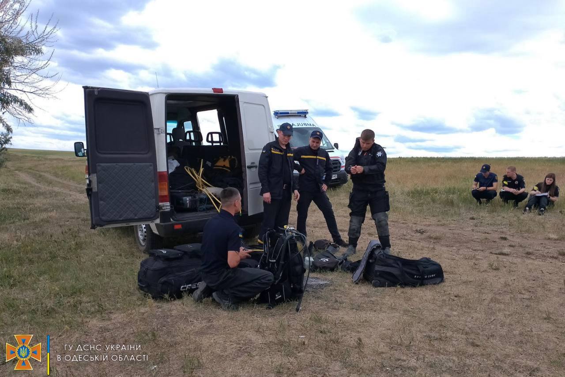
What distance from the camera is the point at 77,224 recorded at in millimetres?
9070

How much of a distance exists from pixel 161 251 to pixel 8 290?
70.8 inches

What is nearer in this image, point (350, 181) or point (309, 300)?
point (309, 300)

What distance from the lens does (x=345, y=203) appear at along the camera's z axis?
1187 centimetres

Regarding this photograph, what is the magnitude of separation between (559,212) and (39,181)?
2340 centimetres

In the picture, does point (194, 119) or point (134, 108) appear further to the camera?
point (194, 119)

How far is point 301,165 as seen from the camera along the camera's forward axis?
6.63 meters

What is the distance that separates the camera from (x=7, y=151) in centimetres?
1622

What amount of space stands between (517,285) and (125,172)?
4.69m

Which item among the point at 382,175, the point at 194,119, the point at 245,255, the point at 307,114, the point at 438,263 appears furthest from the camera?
the point at 307,114

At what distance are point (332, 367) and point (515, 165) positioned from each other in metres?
29.2

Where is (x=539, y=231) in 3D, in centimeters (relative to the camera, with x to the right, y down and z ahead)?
(467, 78, 807)

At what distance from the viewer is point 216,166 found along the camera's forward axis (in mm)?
7324

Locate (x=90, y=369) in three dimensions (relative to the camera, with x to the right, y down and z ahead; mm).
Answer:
(-1369, 1289, 3168)

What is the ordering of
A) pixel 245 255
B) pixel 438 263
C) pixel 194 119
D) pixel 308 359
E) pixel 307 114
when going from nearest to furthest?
pixel 308 359, pixel 245 255, pixel 438 263, pixel 194 119, pixel 307 114

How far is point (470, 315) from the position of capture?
408cm

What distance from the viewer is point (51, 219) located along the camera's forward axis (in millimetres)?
9586

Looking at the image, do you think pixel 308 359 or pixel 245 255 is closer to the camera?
pixel 308 359

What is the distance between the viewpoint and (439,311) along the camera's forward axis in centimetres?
419

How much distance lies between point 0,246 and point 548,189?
10930mm

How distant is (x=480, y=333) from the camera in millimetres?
3658

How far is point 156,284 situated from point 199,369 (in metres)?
1.61

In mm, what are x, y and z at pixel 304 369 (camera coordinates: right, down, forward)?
(153, 1245, 3053)
